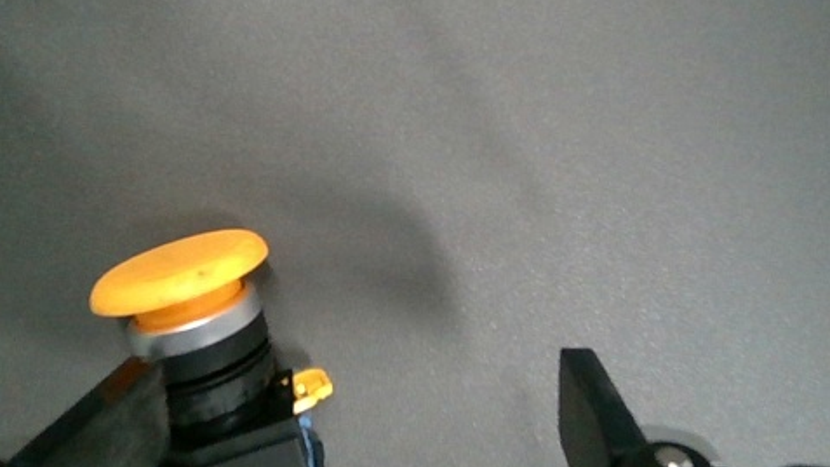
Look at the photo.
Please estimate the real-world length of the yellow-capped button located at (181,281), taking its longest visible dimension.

0.039 m

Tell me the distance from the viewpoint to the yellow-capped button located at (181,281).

0.142 m

